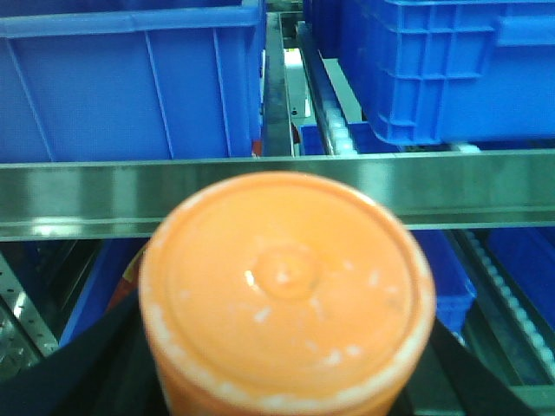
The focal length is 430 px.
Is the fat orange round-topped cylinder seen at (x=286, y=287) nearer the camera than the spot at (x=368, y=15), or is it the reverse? the fat orange round-topped cylinder seen at (x=286, y=287)
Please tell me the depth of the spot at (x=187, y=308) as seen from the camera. around 8 centimeters
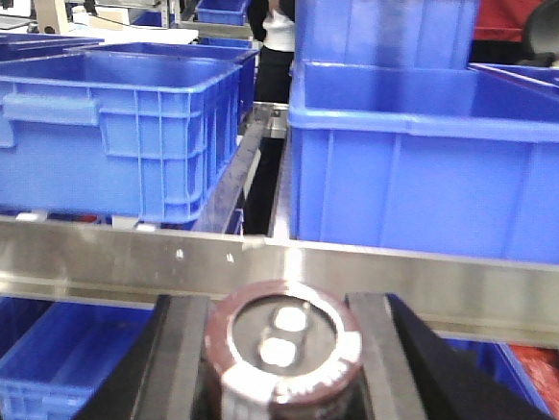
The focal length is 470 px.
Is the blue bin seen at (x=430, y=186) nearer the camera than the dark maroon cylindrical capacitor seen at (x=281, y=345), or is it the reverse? the dark maroon cylindrical capacitor
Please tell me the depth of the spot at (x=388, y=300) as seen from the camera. around 11 centimeters
